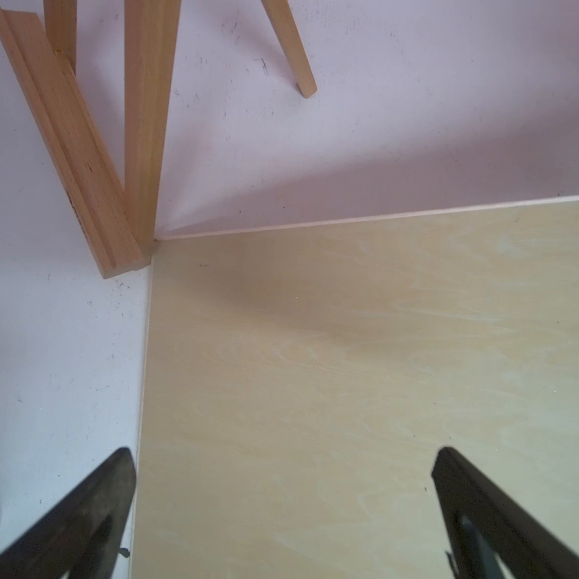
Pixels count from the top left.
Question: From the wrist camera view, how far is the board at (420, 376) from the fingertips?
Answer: I'd put it at 11.4 cm.

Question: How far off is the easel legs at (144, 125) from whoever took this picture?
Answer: Maybe 15.1 cm.

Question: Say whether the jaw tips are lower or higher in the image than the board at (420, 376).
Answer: In the image, the jaw tips appear lower than the board at (420, 376).

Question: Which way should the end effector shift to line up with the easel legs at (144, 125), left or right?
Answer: Left.

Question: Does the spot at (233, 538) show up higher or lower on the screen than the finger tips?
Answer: In the shot, the spot at (233, 538) appears lower than the finger tips.

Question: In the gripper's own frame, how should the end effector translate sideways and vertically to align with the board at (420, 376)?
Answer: It's 7.6 cm right and 3.6 cm down in the gripper's frame.

